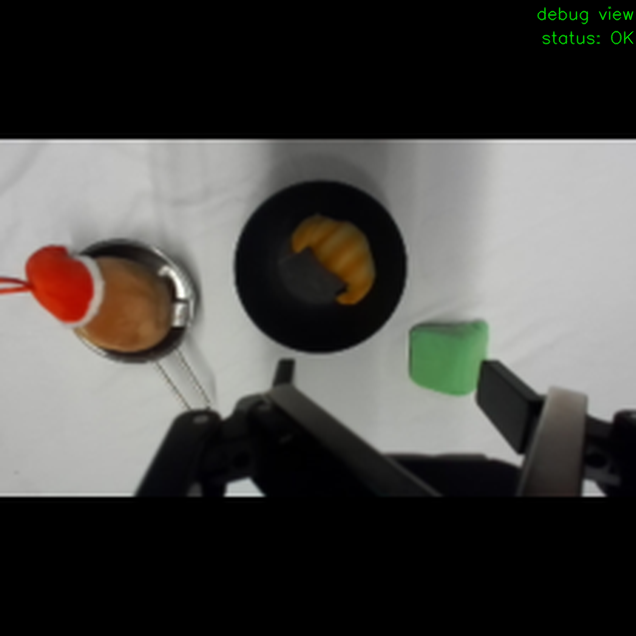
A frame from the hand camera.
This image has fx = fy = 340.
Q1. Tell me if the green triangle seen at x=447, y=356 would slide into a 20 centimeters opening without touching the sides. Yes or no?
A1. yes

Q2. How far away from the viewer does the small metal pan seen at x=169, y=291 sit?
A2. around 39.3 centimeters

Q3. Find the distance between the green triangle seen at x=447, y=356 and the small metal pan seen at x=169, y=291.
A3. around 33.4 centimeters

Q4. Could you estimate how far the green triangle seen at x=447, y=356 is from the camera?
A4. around 41.0 centimeters

